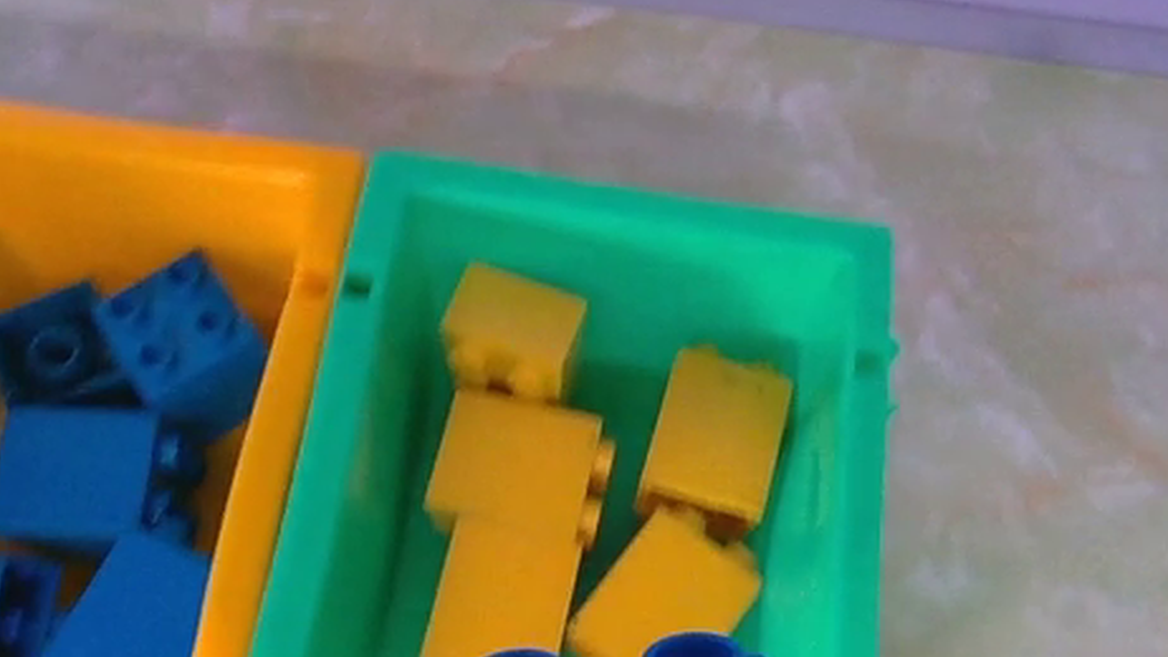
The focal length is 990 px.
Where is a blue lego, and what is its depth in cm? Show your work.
Location: (82, 478)
Endpoints: (90, 552), (95, 410)
Span in the image = sqrt((95 - 90)^2 + (552 - 410)^2) = 142 px
Real span: about 3.5 cm
Depth = focal length * real span / span in the image = 990 * 3.5 / 142 = 24.4 cm
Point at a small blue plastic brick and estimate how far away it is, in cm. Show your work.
Location: (188, 352)
Endpoints: (147, 278), (235, 425)
Span in the image = sqrt((235 - 147)^2 + (425 - 278)^2) = 171 px
Real span: about 4.5 cm
Depth = focal length * real span / span in the image = 990 * 4.5 / 171 = 26.1 cm
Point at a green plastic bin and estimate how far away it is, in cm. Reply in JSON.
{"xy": [757, 284], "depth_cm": 23.6}
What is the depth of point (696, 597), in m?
0.239
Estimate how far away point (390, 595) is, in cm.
26.2
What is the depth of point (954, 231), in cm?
31.3
